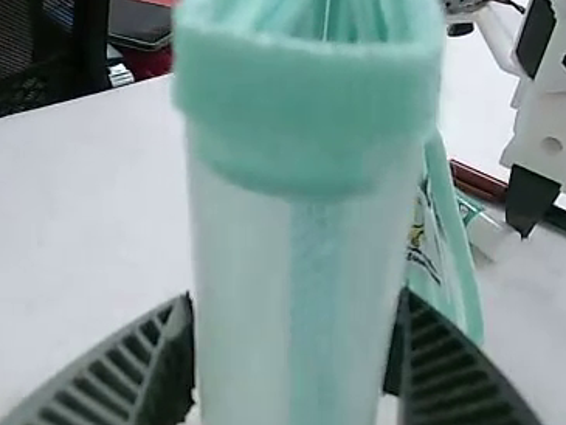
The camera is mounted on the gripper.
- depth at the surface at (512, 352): 12.9 inches
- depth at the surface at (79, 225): 15.2 inches
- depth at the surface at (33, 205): 15.8 inches
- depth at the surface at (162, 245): 14.8 inches
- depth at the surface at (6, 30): 24.5 inches
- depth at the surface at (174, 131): 18.4 inches
